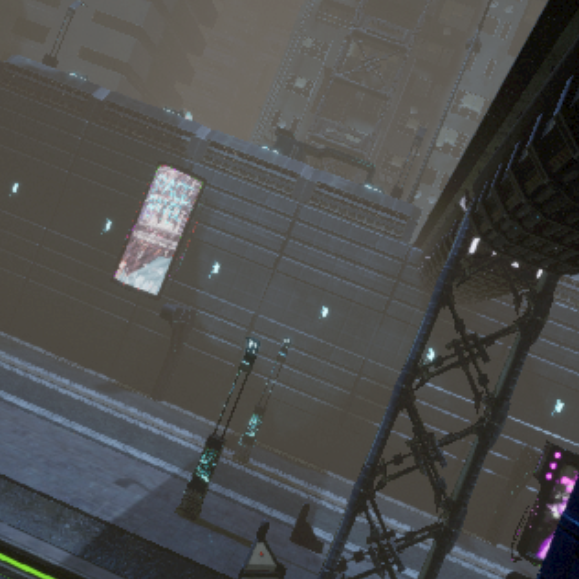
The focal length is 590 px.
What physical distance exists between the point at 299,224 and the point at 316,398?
8803mm

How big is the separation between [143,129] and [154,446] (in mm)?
17238

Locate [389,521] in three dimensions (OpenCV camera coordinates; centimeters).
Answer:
(430, 990, 2429)

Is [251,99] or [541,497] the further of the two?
[251,99]

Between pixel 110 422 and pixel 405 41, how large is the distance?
33.1m

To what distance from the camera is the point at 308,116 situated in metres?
44.9

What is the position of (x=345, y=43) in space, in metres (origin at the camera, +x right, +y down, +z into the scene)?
(4.20, -17.84, 43.62)

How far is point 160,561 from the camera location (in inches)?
575

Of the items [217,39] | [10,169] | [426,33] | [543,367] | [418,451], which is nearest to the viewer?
[418,451]

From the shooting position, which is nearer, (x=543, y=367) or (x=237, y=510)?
(x=237, y=510)

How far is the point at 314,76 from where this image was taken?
148 ft

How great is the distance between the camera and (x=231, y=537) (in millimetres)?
16828

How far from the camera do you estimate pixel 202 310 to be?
3033 centimetres

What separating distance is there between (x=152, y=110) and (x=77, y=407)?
1658 cm

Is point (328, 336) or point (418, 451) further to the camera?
point (328, 336)

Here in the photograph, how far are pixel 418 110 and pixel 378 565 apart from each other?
118 feet

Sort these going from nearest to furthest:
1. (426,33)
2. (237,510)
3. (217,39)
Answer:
(237,510) → (426,33) → (217,39)

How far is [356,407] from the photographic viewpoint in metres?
28.7

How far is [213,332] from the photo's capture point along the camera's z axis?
30.0m

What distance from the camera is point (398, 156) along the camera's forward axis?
43930mm

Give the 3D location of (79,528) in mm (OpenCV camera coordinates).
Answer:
(-5315, 6127, 14899)

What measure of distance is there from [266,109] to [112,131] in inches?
668

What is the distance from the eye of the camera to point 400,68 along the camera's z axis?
41.6 meters
